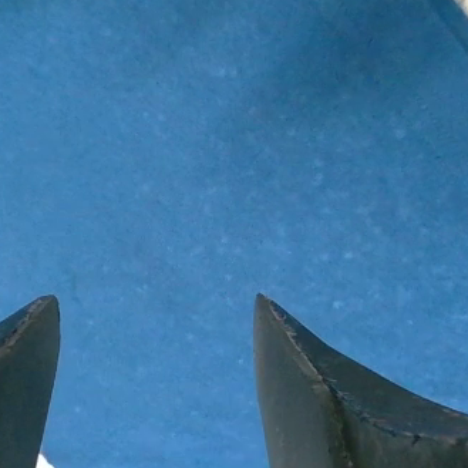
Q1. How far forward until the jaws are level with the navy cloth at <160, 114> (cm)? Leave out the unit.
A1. 8.8

